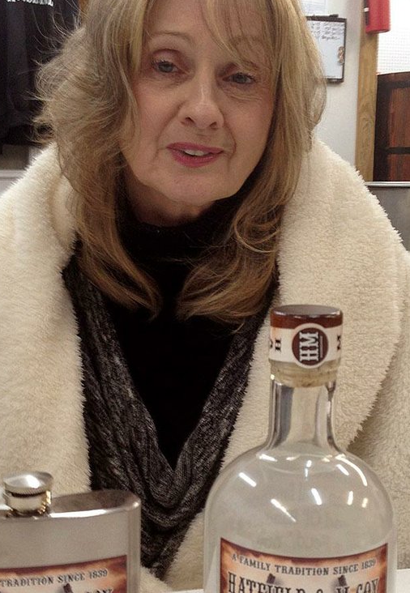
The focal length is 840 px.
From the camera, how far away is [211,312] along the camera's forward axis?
3.29 ft

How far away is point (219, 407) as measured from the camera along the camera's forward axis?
0.97 m

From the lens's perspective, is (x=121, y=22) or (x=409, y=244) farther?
(x=409, y=244)

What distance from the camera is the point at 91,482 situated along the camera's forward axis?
94 centimetres

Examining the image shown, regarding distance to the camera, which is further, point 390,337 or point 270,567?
point 390,337

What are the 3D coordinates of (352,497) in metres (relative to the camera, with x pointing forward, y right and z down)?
(0.40, 0.07, 0.10)

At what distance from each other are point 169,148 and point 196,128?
1.6 inches

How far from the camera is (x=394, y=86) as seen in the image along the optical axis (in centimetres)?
357

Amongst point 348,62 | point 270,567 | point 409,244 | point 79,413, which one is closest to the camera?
point 270,567

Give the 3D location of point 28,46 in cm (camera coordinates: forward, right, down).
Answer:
(315, -65, -92)

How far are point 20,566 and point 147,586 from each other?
0.51 meters

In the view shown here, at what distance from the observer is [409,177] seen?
355cm

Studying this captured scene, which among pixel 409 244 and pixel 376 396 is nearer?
pixel 376 396

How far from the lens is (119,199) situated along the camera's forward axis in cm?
104

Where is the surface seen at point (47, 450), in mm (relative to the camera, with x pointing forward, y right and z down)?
(870, -166, 161)

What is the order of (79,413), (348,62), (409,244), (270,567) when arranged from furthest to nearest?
(348,62) → (409,244) → (79,413) → (270,567)

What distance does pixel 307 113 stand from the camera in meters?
0.99

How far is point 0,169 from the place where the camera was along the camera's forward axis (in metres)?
3.27

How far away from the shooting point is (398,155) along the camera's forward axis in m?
3.56

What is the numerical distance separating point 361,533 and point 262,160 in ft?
2.23

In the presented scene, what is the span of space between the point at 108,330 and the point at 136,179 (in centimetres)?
20

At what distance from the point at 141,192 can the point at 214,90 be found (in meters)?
0.18

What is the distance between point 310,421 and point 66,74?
2.42 ft
